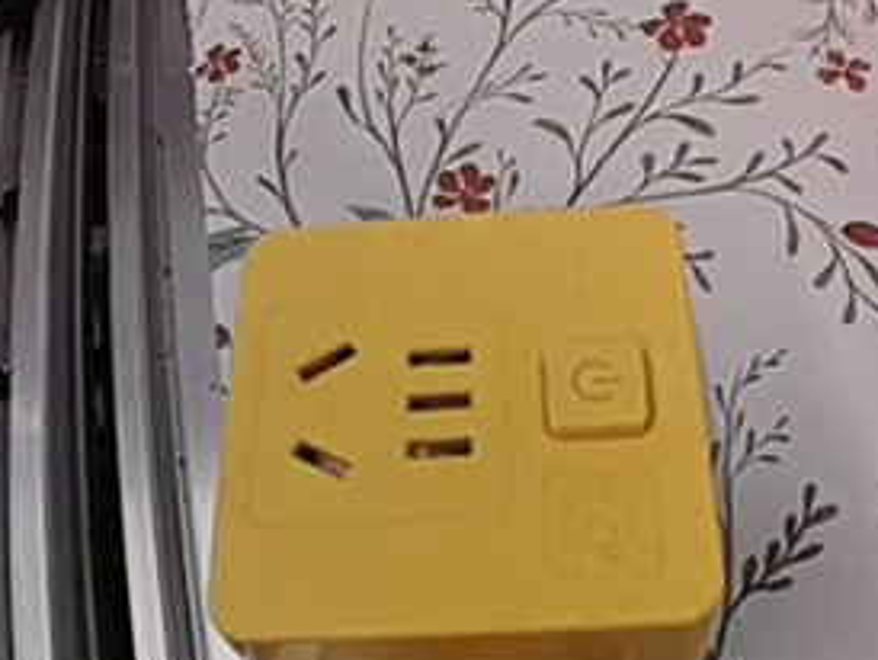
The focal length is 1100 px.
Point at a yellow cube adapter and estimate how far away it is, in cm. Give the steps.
Position in the image: (472, 559)
Endpoints: (222, 497), (709, 471)
Size in the image = √((709 − 222)² + (497 − 471)²) = 488 px
True size ≈ 5.7 cm
Depth = focal length × true size / size in the image = 1100 × 5.7 / 488 = 12.8 cm
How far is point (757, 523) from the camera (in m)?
0.215
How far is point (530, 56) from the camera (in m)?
0.275
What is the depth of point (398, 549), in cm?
12.3
